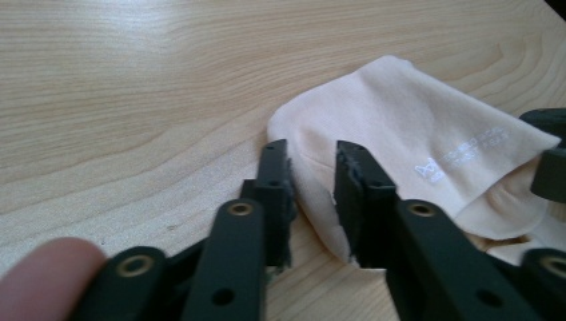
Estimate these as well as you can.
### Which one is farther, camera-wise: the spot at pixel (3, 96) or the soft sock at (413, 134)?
The soft sock at (413, 134)

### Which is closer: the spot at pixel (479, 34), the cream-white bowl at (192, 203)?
Not in frame

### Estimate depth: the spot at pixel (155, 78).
0.118 m

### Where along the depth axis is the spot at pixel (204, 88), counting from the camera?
0.124 m

